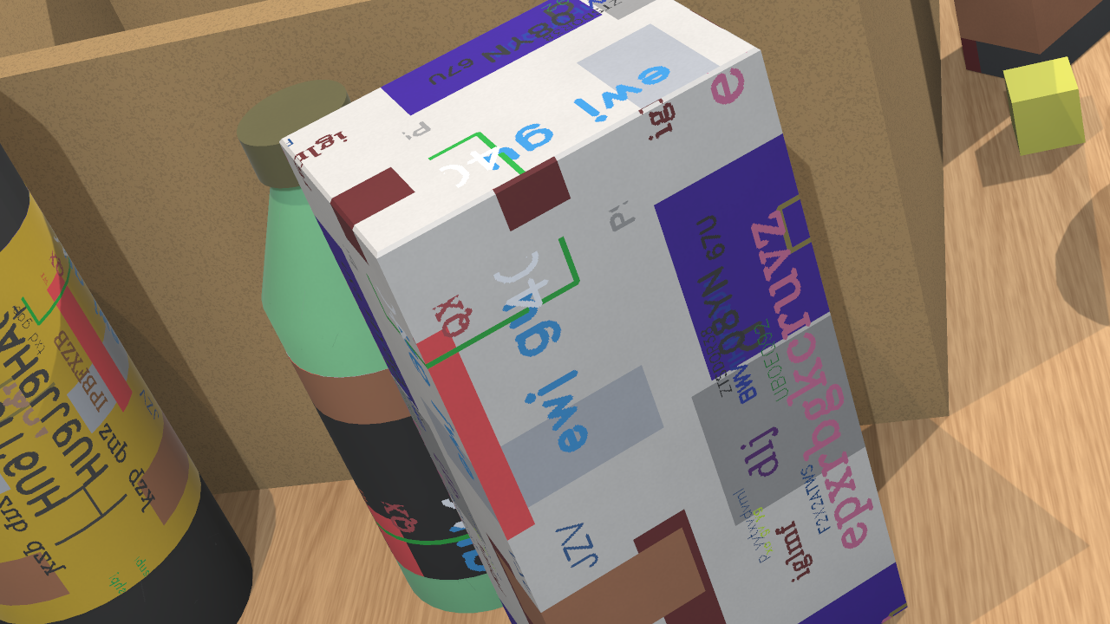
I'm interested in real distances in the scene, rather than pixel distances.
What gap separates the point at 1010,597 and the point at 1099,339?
10.4 cm

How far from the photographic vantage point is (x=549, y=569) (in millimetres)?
370

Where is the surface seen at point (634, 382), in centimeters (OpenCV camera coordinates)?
(1.8, 1.6, 35.7)

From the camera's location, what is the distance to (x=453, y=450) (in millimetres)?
365

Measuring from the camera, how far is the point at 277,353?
0.516 meters

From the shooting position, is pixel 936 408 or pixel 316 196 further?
pixel 936 408

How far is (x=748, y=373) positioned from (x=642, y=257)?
0.046 meters

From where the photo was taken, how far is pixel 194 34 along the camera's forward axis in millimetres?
445

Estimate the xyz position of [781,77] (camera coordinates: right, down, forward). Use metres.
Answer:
(0.059, -0.061, 0.421)

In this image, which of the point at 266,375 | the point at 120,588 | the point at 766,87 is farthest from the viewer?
the point at 266,375

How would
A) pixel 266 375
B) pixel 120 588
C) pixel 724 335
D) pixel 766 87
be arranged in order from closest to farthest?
pixel 766 87 < pixel 724 335 < pixel 120 588 < pixel 266 375

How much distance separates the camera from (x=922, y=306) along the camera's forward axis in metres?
0.460

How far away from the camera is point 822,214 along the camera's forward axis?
1.463 ft

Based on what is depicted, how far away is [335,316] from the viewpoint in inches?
16.39

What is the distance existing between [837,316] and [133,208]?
21.2 centimetres

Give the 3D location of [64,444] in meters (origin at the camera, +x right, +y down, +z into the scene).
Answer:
(-0.136, 0.037, 0.447)

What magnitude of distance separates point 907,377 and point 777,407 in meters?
0.112

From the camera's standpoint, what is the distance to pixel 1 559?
18.05 inches

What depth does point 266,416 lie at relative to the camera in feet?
1.757

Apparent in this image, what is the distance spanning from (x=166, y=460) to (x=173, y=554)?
2.8cm

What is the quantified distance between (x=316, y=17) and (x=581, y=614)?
6.84 inches
